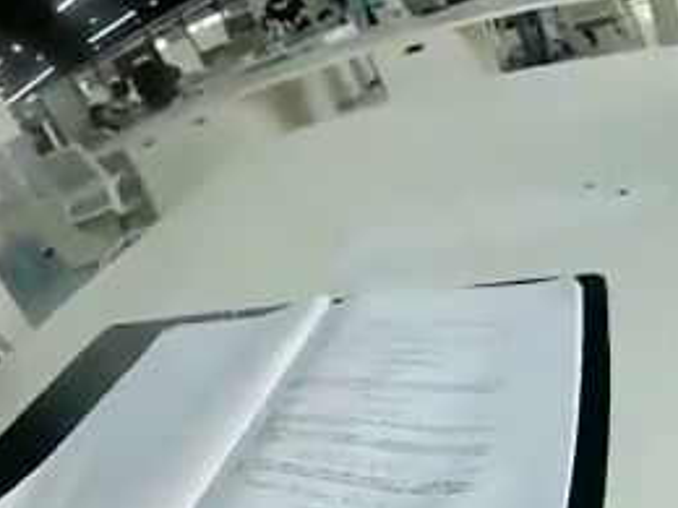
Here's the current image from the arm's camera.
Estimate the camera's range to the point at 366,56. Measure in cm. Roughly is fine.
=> 237 cm
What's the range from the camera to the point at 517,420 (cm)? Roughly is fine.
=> 25 cm
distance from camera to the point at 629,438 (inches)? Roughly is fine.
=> 9 in
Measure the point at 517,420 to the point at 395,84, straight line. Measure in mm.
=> 2289 mm
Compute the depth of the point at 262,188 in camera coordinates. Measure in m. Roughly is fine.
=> 0.83 m
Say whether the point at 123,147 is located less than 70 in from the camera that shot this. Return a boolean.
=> false
